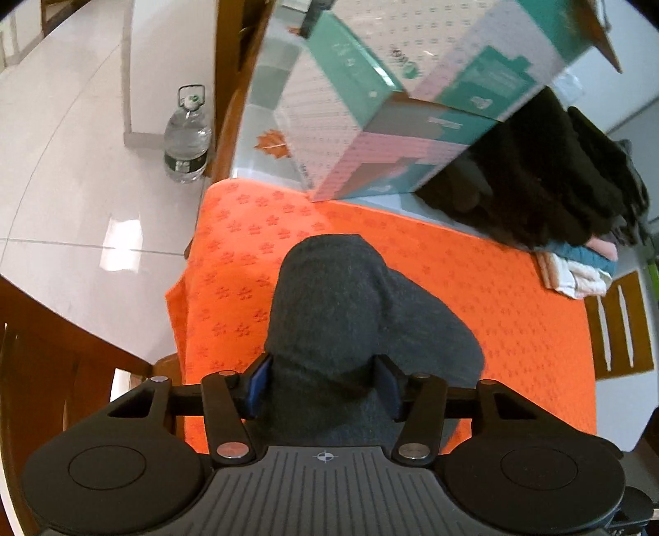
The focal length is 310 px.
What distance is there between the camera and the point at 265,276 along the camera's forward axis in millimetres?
248

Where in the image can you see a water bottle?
[188, 136]

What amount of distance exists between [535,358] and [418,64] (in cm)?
43.1

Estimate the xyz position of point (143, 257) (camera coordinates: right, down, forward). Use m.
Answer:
(-0.616, -0.072, 0.905)

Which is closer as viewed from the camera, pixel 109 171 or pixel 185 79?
pixel 185 79

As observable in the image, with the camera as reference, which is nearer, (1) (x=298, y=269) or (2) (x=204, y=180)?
(1) (x=298, y=269)

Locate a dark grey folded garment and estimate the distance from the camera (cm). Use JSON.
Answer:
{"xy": [346, 313], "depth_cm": 12.9}

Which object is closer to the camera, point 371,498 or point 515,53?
point 371,498

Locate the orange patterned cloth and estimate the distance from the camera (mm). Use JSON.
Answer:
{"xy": [515, 313], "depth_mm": 388}

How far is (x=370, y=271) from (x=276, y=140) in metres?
0.225

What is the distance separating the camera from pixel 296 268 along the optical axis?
0.141 m

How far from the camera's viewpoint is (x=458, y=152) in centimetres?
29.1

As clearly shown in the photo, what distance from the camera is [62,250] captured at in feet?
2.509

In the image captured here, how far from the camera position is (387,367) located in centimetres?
10.7

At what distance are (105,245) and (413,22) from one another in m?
1.080

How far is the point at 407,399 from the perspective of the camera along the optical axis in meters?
0.087

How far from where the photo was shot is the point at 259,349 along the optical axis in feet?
0.745

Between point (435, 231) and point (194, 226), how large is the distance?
0.901 metres

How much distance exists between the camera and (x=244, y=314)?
230 millimetres

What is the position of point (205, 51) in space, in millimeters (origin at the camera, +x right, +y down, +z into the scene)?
(-355, -667, 665)
